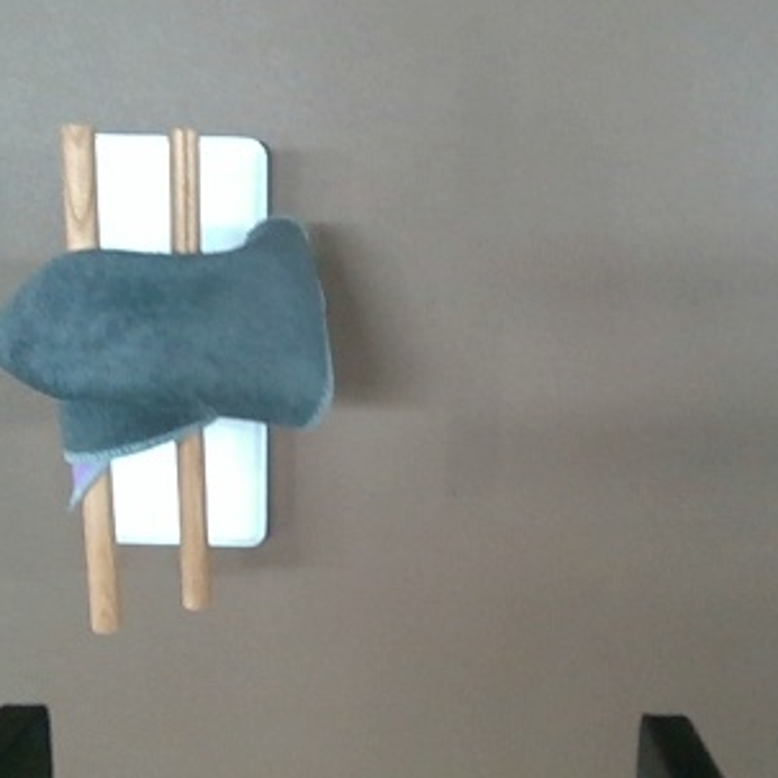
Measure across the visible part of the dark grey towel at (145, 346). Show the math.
Physical size: about 14.8 cm
Edge pixels: (8, 370), (324, 316)
Size in the image = sqrt((324 - 8)^2 + (370 - 316)^2) = 321 px
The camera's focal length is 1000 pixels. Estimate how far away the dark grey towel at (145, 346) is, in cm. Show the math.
Distance = focal length * physical size / size in the image = 1000 * 14.8 / 321 = 46.1 cm
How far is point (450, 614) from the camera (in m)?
0.62
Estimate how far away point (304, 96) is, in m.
0.56
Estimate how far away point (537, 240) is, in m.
0.57
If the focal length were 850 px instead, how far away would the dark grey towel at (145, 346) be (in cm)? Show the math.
Distance = focal length * physical size / size in the image = 850 * 14.8 / 321 = 39.2 cm
